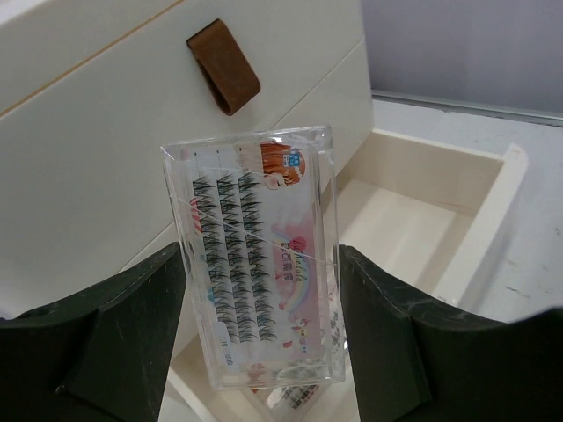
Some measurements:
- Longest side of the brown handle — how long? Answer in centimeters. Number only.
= 3.5
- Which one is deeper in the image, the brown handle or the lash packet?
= brown handle
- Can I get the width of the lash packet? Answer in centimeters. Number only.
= 5.8
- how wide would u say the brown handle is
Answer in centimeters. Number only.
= 2.1
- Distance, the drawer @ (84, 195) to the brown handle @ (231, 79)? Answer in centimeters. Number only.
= 8.0
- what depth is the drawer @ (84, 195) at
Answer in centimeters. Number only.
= 13.4
